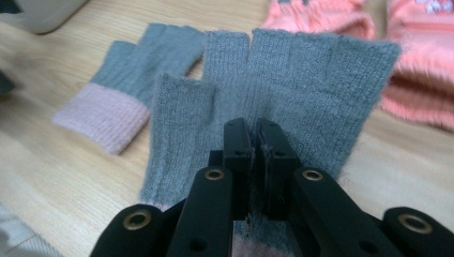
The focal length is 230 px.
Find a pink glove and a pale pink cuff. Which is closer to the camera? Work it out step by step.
Pink glove: at (334, 16), depth: about 17.9 cm
Pale pink cuff: at (104, 115), depth: about 20.8 cm
Comparison: 17.9 < 20.8
Closer: pink glove
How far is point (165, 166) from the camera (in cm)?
12.0
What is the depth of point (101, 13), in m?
0.310
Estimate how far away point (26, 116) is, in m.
0.244
